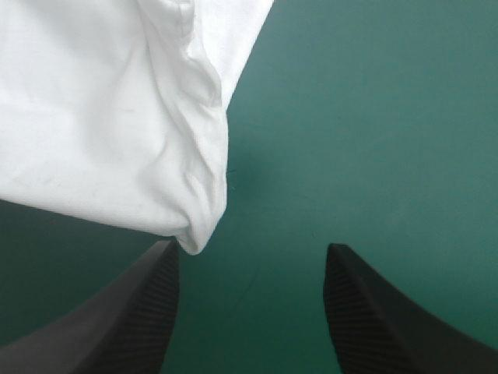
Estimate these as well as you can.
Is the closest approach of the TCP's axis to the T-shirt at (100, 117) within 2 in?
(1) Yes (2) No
(2) No
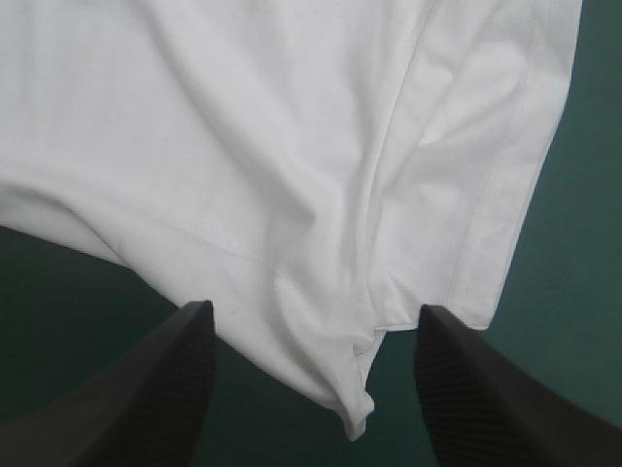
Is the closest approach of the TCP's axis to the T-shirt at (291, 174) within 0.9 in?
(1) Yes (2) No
(1) Yes
